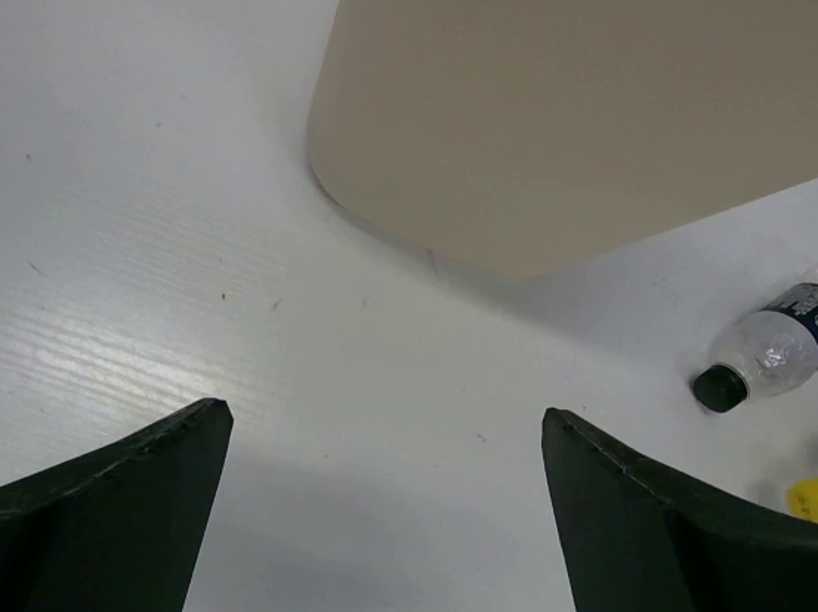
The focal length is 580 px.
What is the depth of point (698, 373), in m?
0.41
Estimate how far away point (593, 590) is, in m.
0.11
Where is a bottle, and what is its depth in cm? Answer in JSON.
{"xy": [800, 331], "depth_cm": 38.2}
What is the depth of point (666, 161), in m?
0.21
